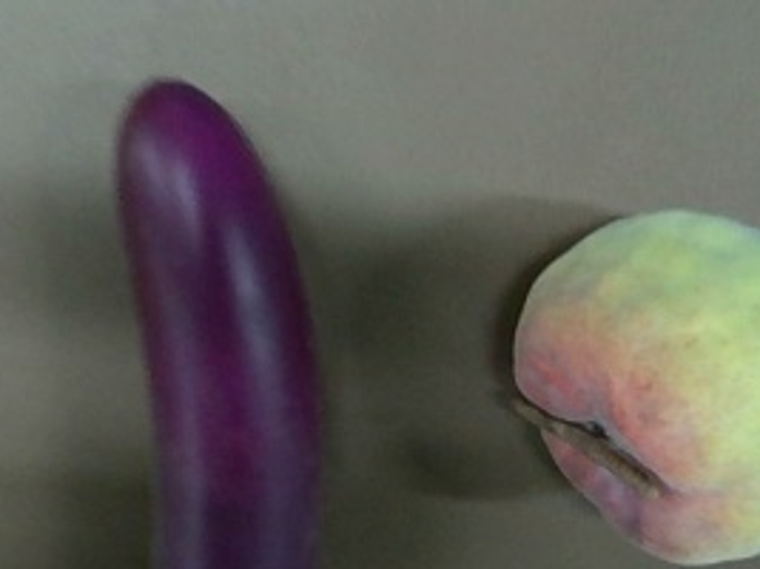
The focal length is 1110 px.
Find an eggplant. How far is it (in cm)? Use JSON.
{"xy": [214, 266], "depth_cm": 25.2}
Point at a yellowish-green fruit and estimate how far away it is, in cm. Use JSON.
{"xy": [687, 374], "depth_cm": 23.3}
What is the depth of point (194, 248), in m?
0.251
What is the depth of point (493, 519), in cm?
30.6
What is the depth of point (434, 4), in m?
0.287
